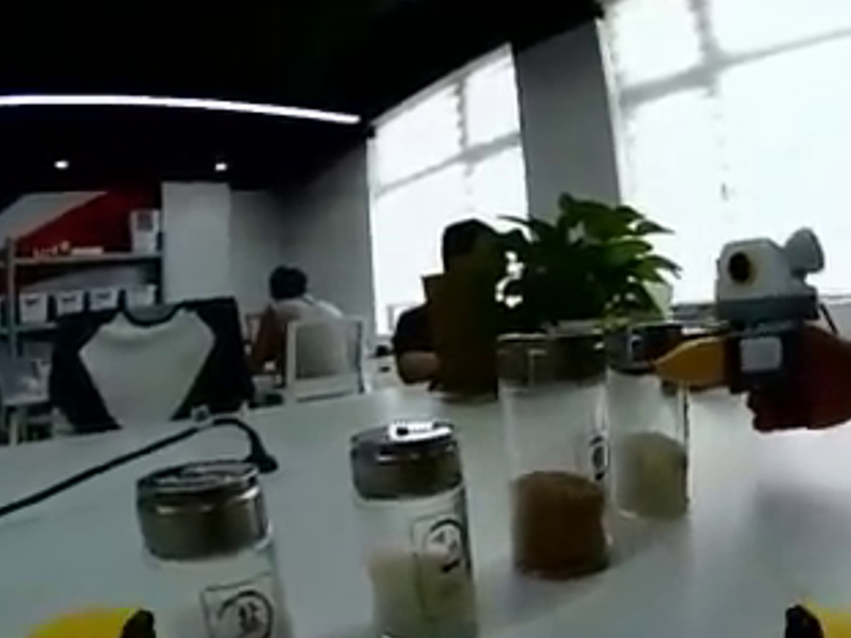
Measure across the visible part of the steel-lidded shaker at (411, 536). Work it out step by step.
Real span ≈ 3.8 cm
Edge pixels: (369, 542), (466, 529)
Span in pixels = sqrt((466 - 369)^2 + (542 - 529)^2) = 98 px
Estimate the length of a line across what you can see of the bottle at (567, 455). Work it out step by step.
Real span ≈ 4.7 cm
Edge pixels: (511, 458), (607, 453)
Span in pixels = sqrt((607 - 511)^2 + (458 - 453)^2) = 96 px
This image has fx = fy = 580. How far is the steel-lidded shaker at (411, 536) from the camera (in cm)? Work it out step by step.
Depth = focal length * real span / span in pixels = 580 * 3.8 / 98 = 22.5 cm
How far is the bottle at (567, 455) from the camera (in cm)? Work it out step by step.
Depth = focal length * real span / span in pixels = 580 * 4.7 / 96 = 28.4 cm
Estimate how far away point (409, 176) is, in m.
4.034
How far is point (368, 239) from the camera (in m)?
4.409
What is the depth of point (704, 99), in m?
2.357
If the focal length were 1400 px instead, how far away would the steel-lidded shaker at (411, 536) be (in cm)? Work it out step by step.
Depth = focal length * real span / span in pixels = 1400 * 3.8 / 98 = 54.3 cm
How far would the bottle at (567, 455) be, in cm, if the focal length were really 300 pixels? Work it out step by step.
Depth = focal length * real span / span in pixels = 300 * 4.7 / 96 = 14.7 cm
